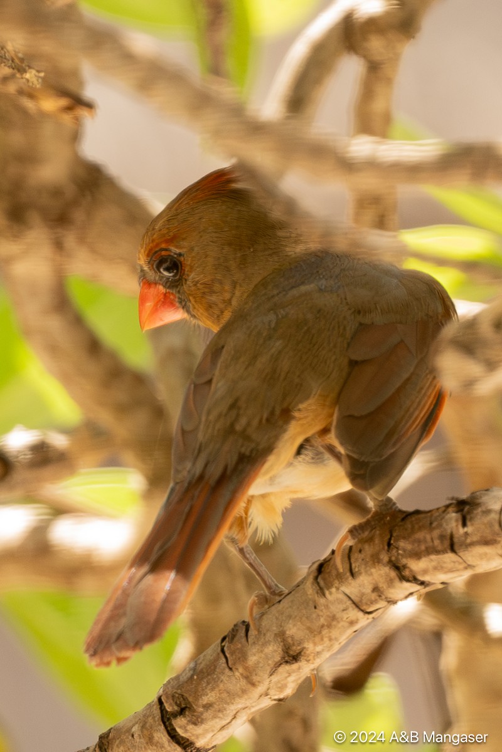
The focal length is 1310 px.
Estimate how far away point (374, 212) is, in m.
0.568
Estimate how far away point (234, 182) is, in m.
0.504
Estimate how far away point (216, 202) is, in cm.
50.6
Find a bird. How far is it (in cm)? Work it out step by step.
Pixel: (268, 388)
Opposite edges: (125, 658), (325, 249)
Span in the image = sqrt((325 - 125)^2 + (658 - 249)^2) = 455 px
Actual span: about 15.5 cm
Distance from the camera = focal length * actual span / span in the image = 1310 * 15.5 / 455 = 44.6 cm
